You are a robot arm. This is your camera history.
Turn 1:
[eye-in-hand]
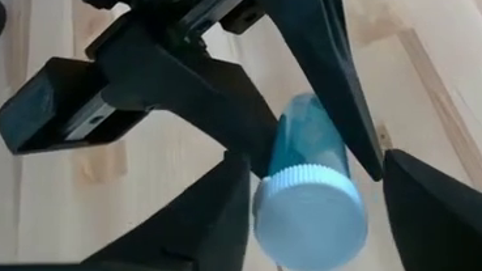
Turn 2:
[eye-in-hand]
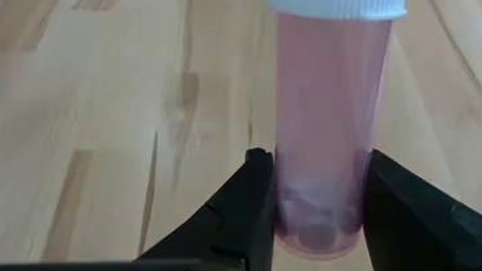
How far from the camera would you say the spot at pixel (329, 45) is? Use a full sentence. From the lens, the spot at pixel (329, 45) is about 0.073 m away.
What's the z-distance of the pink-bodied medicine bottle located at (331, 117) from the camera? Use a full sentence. Measured from the camera, the pink-bodied medicine bottle located at (331, 117) is 0.080 m away.
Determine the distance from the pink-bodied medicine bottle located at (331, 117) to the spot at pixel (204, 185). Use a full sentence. distance from the pink-bodied medicine bottle located at (331, 117) to the spot at pixel (204, 185) is roughly 0.164 m
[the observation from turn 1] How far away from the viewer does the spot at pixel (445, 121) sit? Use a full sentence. Measured from the camera, the spot at pixel (445, 121) is 0.243 m away.
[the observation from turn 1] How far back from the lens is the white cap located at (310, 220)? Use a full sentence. The white cap located at (310, 220) has a depth from the camera of 0.097 m.
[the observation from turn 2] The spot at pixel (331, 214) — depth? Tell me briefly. The spot at pixel (331, 214) sits 0.090 m from the camera.
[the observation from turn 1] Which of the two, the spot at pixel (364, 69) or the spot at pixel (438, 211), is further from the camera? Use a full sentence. Of the spot at pixel (364, 69) and the spot at pixel (438, 211), the more distant from the viewpoint is the spot at pixel (364, 69).
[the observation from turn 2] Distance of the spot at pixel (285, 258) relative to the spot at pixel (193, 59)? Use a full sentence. The real-world distance between the spot at pixel (193, 59) and the spot at pixel (285, 258) is approximately 0.151 m.
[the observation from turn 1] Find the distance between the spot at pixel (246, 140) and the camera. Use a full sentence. The spot at pixel (246, 140) is at a depth of 0.140 m.
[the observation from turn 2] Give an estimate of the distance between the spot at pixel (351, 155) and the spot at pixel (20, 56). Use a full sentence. Between the spot at pixel (351, 155) and the spot at pixel (20, 56), the distance is 0.273 m.
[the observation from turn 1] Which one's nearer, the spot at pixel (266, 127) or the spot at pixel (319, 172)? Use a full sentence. Looking at the spot at pixel (266, 127) and the spot at pixel (319, 172), what sits nearer the lens is the spot at pixel (319, 172).
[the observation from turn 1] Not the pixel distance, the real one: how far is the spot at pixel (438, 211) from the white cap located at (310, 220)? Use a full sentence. The spot at pixel (438, 211) and the white cap located at (310, 220) sit about 0.030 m from each other.
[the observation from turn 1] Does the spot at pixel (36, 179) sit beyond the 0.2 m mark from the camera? Yes
